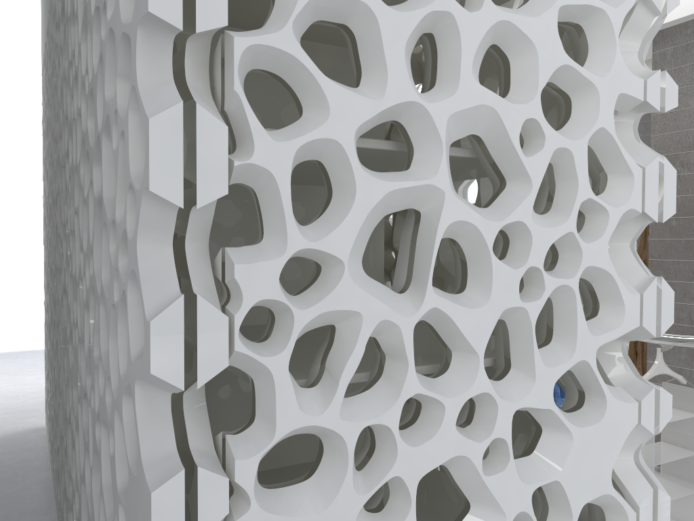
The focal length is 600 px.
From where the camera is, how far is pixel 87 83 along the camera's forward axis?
5.69ft

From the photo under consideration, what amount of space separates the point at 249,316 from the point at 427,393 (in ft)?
3.07

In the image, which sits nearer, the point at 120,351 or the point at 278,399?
the point at 278,399

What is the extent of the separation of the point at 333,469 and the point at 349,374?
18 centimetres

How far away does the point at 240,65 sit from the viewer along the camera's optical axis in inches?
37.9

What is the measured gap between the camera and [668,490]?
3015mm

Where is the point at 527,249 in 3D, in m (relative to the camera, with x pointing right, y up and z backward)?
(0.38, 0.02, -1.26)

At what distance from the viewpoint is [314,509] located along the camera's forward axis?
104 cm

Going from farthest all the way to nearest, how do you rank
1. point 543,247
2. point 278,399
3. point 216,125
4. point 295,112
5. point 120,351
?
point 295,112 > point 543,247 > point 120,351 > point 278,399 > point 216,125

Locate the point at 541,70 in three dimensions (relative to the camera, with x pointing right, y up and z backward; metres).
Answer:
(0.41, 0.40, -1.26)

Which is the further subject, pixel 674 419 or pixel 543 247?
pixel 674 419

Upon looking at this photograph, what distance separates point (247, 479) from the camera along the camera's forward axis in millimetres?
973

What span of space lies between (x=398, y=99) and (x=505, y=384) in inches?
25.1

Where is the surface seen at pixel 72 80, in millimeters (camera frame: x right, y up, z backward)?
(-982, 645, -2153)

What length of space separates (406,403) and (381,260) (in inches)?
23.6

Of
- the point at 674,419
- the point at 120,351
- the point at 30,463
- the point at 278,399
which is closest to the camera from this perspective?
the point at 278,399

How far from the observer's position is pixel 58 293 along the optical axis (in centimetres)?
323

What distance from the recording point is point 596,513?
1492 millimetres

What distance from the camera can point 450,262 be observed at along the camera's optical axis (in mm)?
2114

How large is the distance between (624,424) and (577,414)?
12 cm

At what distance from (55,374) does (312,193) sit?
242 cm

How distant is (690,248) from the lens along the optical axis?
12.1 ft

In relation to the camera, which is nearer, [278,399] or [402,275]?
[278,399]
